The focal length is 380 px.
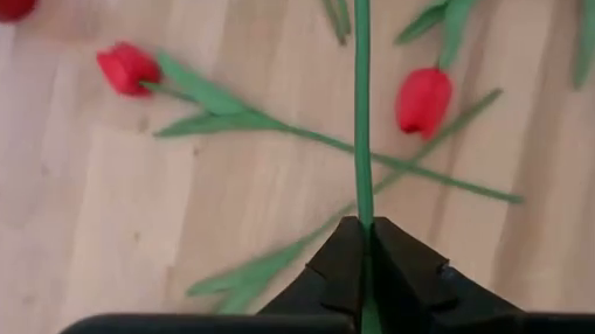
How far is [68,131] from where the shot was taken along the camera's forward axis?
33.5 cm

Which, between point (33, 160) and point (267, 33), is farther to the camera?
point (33, 160)

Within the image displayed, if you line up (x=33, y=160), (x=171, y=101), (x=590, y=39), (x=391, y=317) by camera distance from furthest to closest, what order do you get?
(x=33, y=160)
(x=171, y=101)
(x=590, y=39)
(x=391, y=317)

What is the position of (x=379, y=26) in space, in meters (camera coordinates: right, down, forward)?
(0.061, -0.104, 0.276)

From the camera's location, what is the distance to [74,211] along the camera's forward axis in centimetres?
33.2

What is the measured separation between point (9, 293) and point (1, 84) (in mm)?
182

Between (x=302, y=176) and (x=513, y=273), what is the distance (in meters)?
0.166

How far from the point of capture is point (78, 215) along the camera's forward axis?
13.02 inches

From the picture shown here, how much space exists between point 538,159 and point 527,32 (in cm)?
8.9

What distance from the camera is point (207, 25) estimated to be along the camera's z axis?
0.308 m

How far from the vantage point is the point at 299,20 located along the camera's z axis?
11.42 inches

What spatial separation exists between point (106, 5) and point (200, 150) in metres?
0.147

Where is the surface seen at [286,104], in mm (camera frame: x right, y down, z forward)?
(-7, -47, 291)

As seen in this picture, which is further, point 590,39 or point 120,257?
point 120,257

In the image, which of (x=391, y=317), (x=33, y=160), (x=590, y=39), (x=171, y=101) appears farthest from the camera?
(x=33, y=160)

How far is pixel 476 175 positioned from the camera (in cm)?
25.8

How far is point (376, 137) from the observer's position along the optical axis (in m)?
0.275

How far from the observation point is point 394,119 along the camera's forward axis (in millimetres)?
272

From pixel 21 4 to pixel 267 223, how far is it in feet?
0.905

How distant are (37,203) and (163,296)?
0.451ft

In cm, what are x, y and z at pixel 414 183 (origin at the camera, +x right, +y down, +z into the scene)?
(8.5, 1.2, 26.7)

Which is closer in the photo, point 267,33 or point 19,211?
point 267,33

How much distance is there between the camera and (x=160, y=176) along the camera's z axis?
31.4 centimetres
